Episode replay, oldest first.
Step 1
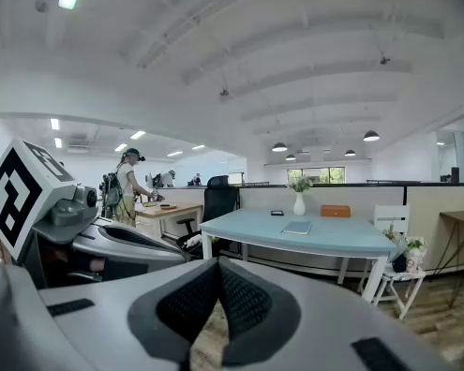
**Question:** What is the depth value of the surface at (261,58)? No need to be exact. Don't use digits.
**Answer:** Two hundred forty-five centimetres.

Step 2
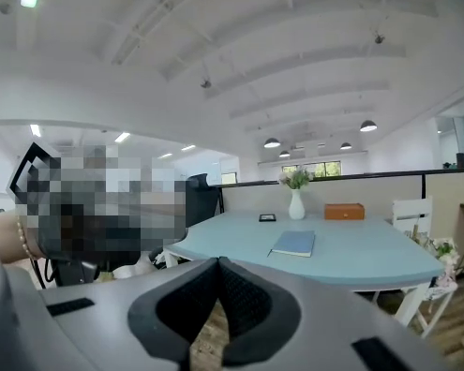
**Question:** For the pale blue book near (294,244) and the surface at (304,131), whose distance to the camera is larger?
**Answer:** The surface at (304,131).

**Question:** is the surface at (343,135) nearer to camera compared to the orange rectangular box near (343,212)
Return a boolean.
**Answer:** False

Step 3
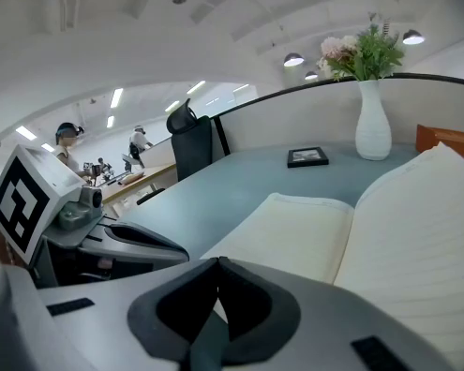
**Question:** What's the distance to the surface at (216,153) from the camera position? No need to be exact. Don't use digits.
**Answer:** Eighty-eight centimetres.

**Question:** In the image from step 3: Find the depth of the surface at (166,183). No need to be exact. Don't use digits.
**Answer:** One hundred twenty-five centimetres.

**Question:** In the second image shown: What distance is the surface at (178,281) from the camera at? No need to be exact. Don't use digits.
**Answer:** Seven centimetres.

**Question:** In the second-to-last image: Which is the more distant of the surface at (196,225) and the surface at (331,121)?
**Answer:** The surface at (331,121).

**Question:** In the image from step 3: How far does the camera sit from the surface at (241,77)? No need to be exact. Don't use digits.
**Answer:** Three hundred thirty centimetres.

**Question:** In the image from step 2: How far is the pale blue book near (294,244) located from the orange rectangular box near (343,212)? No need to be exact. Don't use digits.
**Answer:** Forty-eight centimetres.

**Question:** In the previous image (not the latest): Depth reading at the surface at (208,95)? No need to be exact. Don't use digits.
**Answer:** Three hundred fifty-four centimetres.

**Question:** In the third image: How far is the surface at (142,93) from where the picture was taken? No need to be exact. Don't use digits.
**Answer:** Three hundred thirty-five centimetres.

